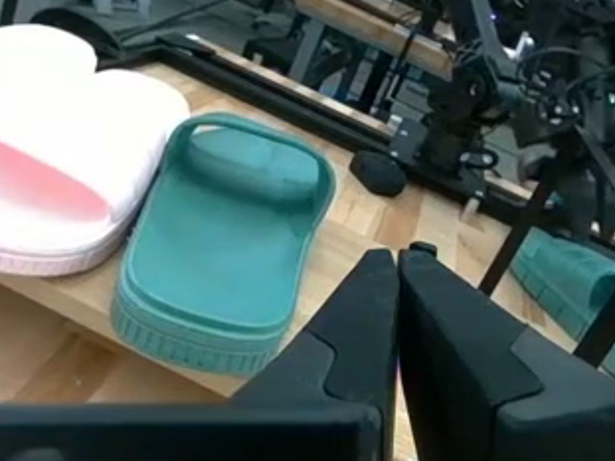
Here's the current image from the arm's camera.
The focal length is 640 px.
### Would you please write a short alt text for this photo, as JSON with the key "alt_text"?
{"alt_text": "A robot gripper reaching toward a teal slide sandal, with white and pink footwear beside it."}

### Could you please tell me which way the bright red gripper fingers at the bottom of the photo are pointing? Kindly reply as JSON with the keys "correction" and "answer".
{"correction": "The gripper fingers are black, not bright red.", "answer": "They point up into the scene from the bottom edge."}

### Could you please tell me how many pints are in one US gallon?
Eight pints

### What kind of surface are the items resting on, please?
They are resting on a light wooden tabletop.

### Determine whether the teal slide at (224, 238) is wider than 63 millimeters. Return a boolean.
true

